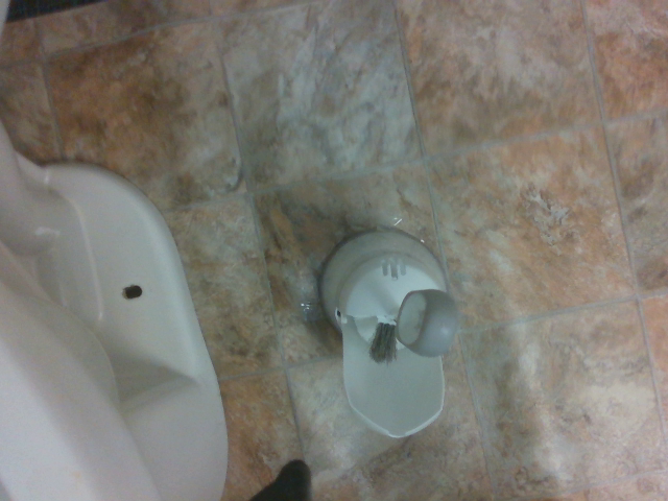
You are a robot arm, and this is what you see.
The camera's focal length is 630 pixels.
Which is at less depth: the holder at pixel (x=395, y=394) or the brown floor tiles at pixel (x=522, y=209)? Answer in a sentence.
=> Comparing how far the holder at pixel (x=395, y=394) and the brown floor tiles at pixel (x=522, y=209) are from the camera, the nearer is the holder.
